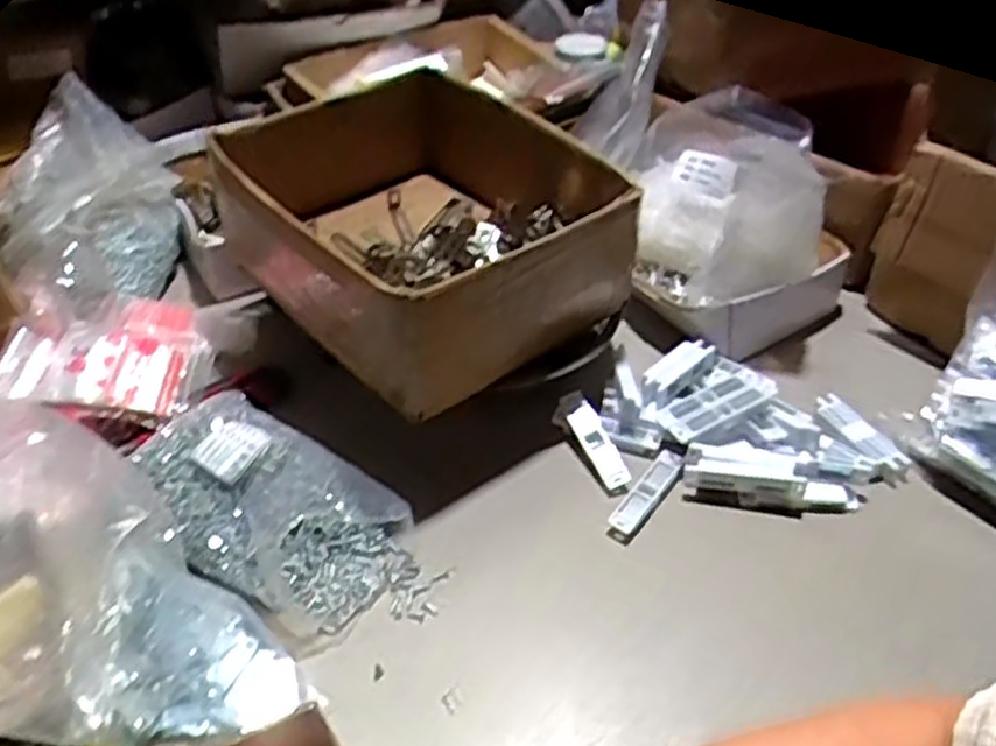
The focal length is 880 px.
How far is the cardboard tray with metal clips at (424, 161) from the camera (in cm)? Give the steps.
Edges: (214, 199), (640, 199)
Real span ≈ 38.4 cm
Span in the image = 640 - 214 = 426 px
Distance = focal length · real span / span in the image = 880 · 38.4 / 426 = 79.3 cm
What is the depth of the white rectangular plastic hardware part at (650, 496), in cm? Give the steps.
Edges: (679, 453), (613, 538)
Real span ≈ 8.8 cm
Span in the image = √((679 - 613)² + (538 - 453)²) = 108 px
Distance = focal length · real span / span in the image = 880 · 8.8 / 108 = 71.7 cm
